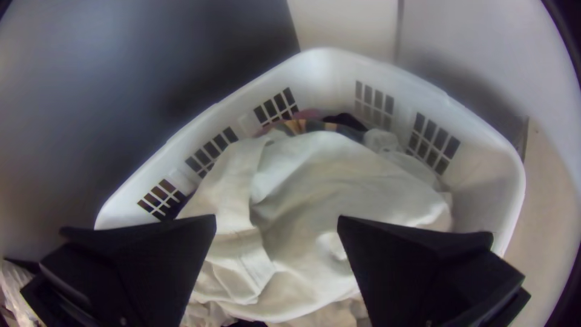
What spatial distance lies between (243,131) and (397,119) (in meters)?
0.261

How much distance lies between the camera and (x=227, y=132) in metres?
0.349

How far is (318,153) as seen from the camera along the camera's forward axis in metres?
0.196

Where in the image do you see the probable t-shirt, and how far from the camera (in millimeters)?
(321,181), 196 millimeters

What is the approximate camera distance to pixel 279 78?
33.9cm

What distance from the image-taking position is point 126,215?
1.039 ft

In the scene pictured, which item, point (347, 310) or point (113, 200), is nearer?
point (347, 310)

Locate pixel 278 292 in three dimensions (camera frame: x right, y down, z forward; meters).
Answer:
(0.002, 0.100, 0.146)

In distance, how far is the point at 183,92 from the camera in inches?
29.08

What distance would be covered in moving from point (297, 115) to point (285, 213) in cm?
25.2

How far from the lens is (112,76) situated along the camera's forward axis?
51.5 centimetres

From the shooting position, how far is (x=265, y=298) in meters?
0.148

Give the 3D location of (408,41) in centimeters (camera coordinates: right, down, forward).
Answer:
(36.6, -34.7, 41.0)

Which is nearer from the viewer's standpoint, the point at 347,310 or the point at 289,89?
the point at 347,310

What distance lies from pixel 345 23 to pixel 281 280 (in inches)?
30.34

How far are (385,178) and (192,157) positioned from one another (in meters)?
0.297

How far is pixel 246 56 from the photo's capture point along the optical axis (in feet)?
2.632
